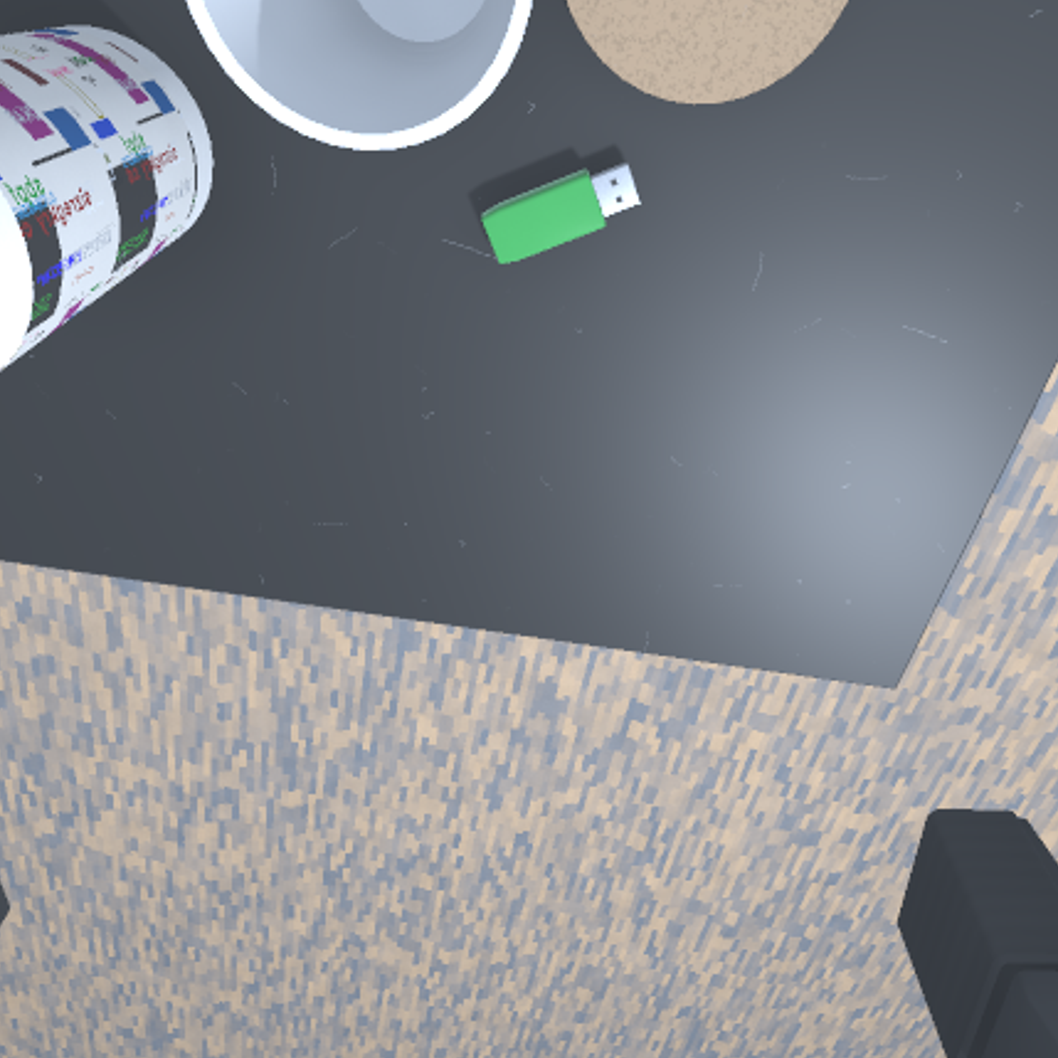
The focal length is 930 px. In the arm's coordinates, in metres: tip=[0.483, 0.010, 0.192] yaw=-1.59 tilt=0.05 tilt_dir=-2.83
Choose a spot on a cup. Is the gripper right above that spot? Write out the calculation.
Cup: pixel (361, 33)
Where the gripper would land: (516, 256)
Error right in the image ~ -0.040 m
Error up in the image ~ 0.061 m
Image right, in the arm's axes = (cos(yaw), sin(yaw)) = (cos(-1.59), sin(-1.59)) = (-0.019, -1.000)
Image up, in the arm's axes = (-sin(yaw), cos(yaw)) = (1.000, -0.019)
Move = error right * image right + error up * image up = -0.040 * (-0.019, -1.000) + 0.061 * (1.000, -0.019) = (0.062, 0.039) m
Target = tip + move = (0.483, 0.010) + (0.062, 0.039) = (0.545, 0.049) m
Length of the move = sqrt(0.062**2 + 0.039**2) = 0.073 m
Lined up (within 0.02 m)? 0.073 >= 0.02, so no
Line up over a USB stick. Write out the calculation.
USB stick: pixel (558, 213)
Where the gripper would land: (516, 256)
Error right in the image ~ 0.013 m
Error up in the image ~ 0.013 m
Image right, in the arm's axes = (cos(yaw), sin(yaw)) = (cos(-1.59), sin(-1.59)) = (-0.019, -1.000)
Image up, in the arm's axes = (-sin(yaw), cos(yaw)) = (1.000, -0.019)
Move = error right * image right + error up * image up = 0.013 * (-0.019, -1.000) + 0.013 * (1.000, -0.019) = (0.013, -0.013) m
Target = tip + move = (0.483, 0.010) + (0.013, -0.013) = (0.496, -0.003) m
Length of the move = sqrt(0.013**2 + (-0.013)**2) = 0.018 m
Lined up already (within 0.02 m)? 0.018 < 0.02, so yes
